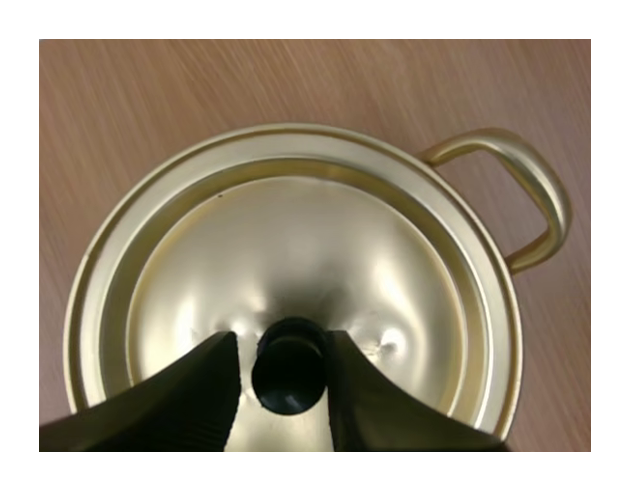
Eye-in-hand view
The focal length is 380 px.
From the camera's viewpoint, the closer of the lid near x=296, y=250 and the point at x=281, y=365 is the point at x=281, y=365.
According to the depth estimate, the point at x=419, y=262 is 14cm from the camera.
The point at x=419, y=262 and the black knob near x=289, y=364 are 6cm apart.
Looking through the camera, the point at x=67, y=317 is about 15cm away.
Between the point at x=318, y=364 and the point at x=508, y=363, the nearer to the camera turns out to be the point at x=318, y=364.
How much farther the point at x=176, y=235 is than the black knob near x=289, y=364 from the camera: 4cm.
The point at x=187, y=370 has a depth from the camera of 9cm.
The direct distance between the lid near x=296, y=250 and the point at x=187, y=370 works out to 6cm.
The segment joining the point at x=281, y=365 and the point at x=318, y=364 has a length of 1cm.
